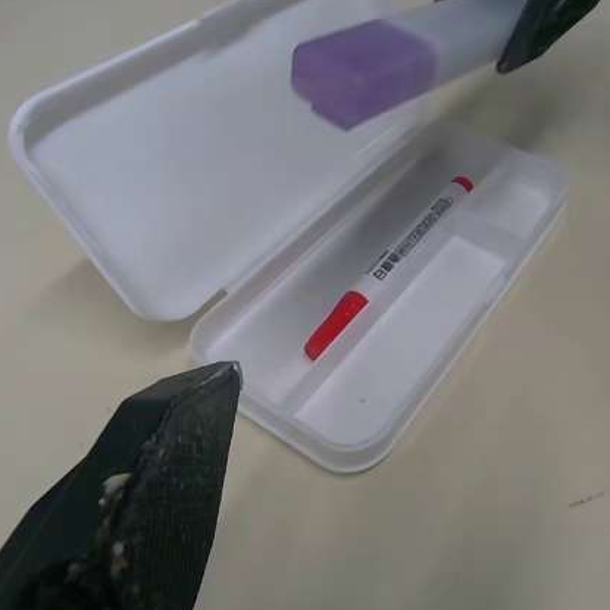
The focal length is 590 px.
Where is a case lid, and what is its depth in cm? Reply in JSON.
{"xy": [181, 159], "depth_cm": 21.7}
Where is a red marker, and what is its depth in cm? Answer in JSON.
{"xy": [387, 266], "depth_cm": 25.9}
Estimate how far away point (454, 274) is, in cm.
26.1
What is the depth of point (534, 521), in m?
0.197
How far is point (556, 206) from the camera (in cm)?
28.6
